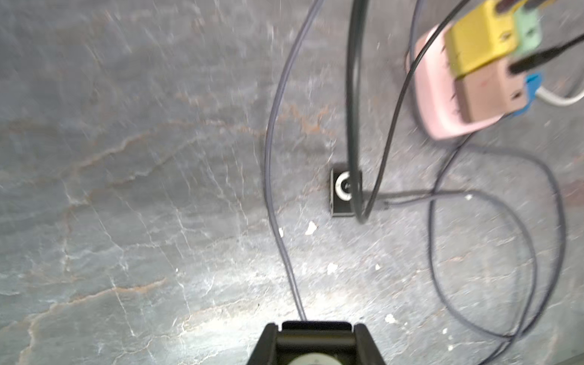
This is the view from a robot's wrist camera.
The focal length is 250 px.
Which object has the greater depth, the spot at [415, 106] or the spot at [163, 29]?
The spot at [415, 106]
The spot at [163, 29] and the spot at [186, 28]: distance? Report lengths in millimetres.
Around 16 mm
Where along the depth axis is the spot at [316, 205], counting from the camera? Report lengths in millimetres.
Around 225 mm
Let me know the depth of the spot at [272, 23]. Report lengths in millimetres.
Around 219 mm
